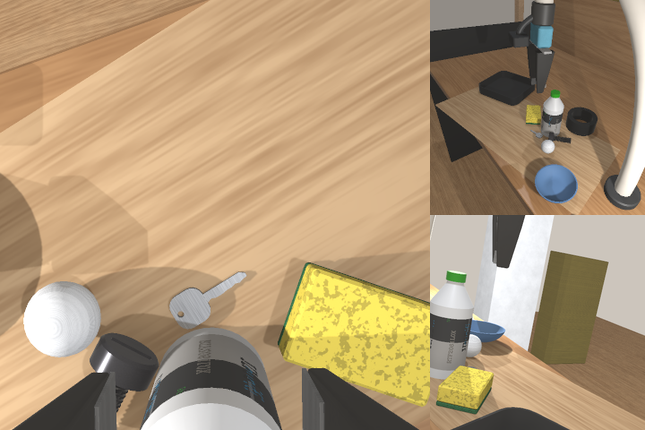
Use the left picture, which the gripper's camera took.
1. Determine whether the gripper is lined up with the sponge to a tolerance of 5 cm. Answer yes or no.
No
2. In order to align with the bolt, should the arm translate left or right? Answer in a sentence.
The side of the gripper that the bolt is on is the left.
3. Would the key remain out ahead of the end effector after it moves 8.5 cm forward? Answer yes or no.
Yes
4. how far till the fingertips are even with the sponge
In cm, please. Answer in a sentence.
In the gripper's forward direction, the gap from the tips to the sponge measures 15.4 cm.
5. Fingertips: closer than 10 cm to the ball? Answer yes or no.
No
